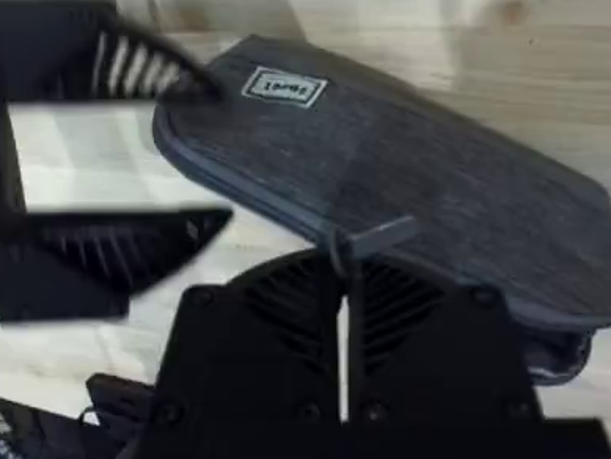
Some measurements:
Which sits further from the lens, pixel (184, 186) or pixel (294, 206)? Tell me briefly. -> Pixel (184, 186).
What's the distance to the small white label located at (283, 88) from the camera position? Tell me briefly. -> The camera is 0.263 meters from the small white label located at (283, 88).
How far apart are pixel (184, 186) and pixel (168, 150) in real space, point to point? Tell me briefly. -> The distance is about 0.132 meters.
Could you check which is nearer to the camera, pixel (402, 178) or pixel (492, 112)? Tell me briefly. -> The closer one is pixel (402, 178).
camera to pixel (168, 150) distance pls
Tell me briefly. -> Close to 0.251 meters.
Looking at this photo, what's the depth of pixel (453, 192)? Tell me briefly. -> Looks like 0.231 meters.
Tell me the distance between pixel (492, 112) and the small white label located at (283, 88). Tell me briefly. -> The distance is about 0.104 meters.
